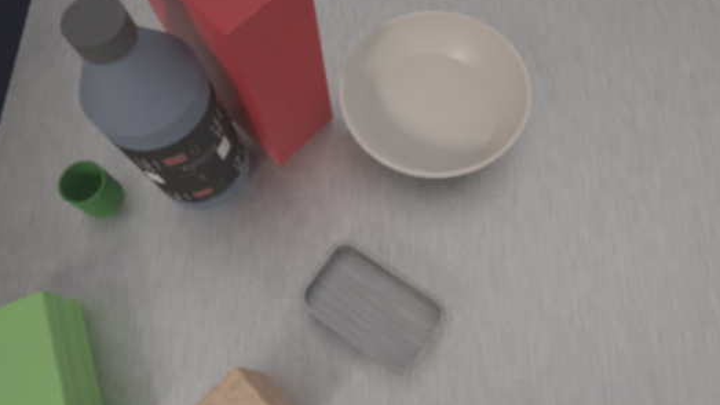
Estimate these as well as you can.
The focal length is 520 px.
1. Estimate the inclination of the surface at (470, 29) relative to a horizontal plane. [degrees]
Approximately 68°
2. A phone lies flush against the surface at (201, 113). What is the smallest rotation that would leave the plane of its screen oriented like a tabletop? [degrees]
Approximately 90°
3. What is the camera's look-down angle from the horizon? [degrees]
Approximately 69°
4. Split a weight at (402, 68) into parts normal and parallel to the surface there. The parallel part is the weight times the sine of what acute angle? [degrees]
Approximately 1°
